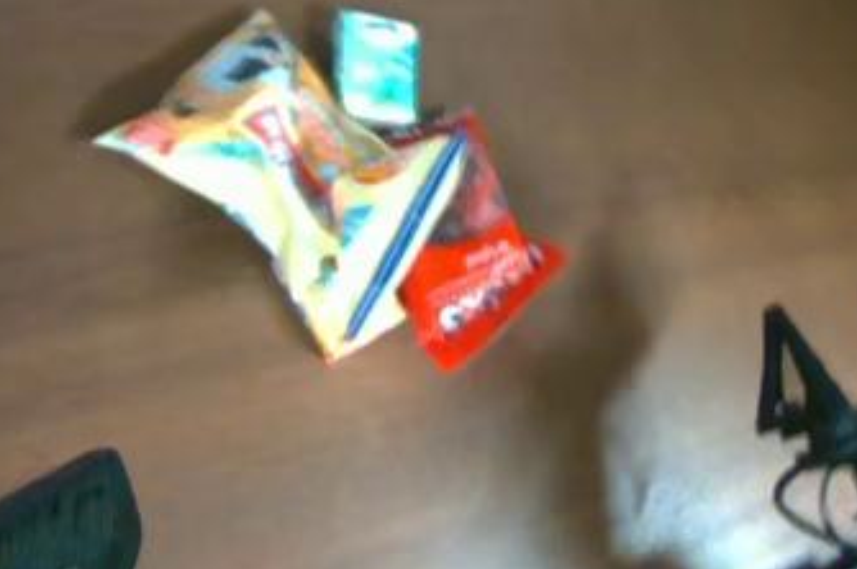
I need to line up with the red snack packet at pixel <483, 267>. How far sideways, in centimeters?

4.4 cm left

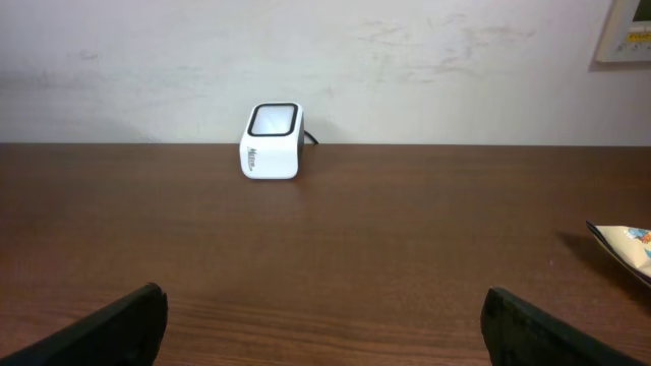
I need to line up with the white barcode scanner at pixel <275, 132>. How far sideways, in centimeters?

7.7 cm left

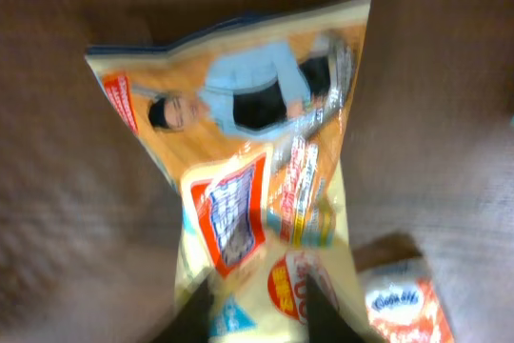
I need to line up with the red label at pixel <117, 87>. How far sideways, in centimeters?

6.8 cm left

